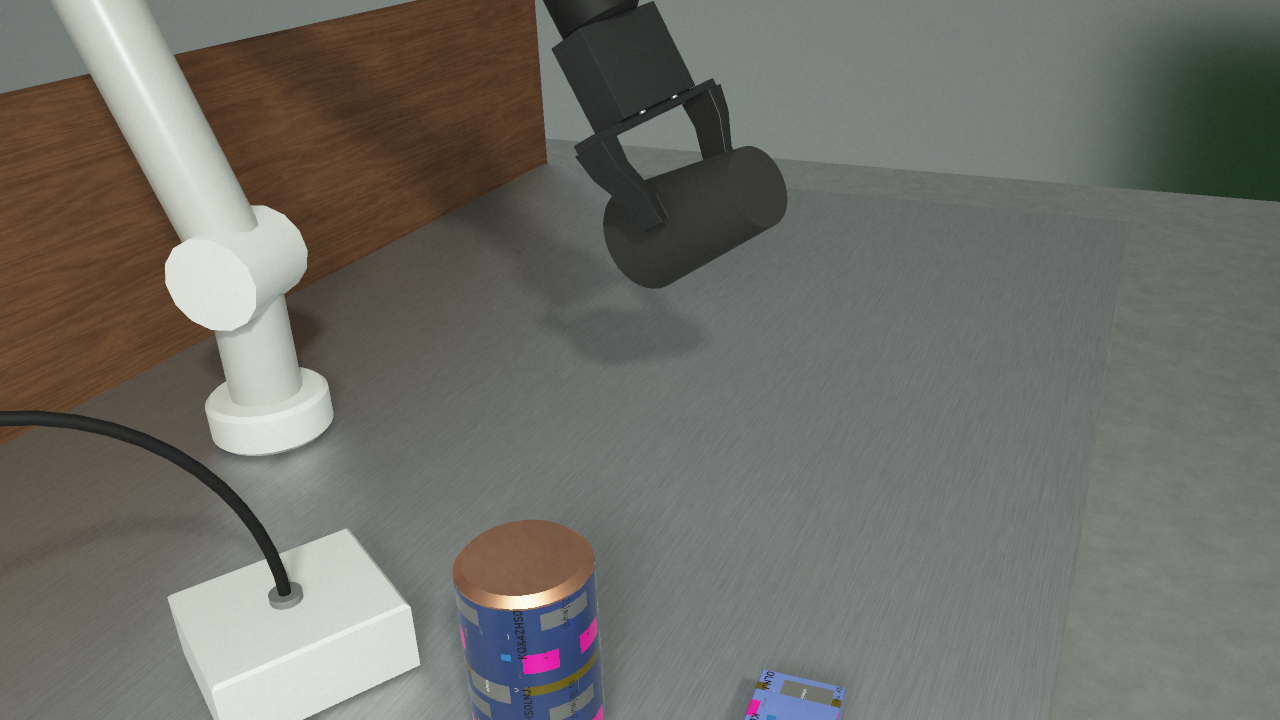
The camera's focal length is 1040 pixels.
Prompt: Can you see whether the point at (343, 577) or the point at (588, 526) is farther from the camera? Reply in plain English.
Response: Of the point at (343, 577) and the point at (588, 526), the camera is farther from the point at (588, 526).

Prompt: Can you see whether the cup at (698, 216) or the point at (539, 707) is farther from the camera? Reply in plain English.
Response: Of the cup at (698, 216) and the point at (539, 707), the camera is farther from the cup at (698, 216).

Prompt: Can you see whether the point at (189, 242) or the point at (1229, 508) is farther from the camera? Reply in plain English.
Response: Of the point at (189, 242) and the point at (1229, 508), the camera is farther from the point at (1229, 508).

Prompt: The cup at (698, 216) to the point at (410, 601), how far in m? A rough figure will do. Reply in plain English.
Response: A string stretched from the cup at (698, 216) to the point at (410, 601) would measure 0.30 m.

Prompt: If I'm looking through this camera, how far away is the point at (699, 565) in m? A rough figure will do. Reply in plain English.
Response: The photo places the point at (699, 565) at a depth of 0.67 m.

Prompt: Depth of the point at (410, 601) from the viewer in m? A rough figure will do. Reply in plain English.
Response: The z-distance from the camera to the point at (410, 601) is 0.65 m.

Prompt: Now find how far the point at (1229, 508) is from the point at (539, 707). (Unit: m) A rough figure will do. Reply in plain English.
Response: In the real scene, the point at (539, 707) and the point at (1229, 508) are separated by 2.24 m, point to point.

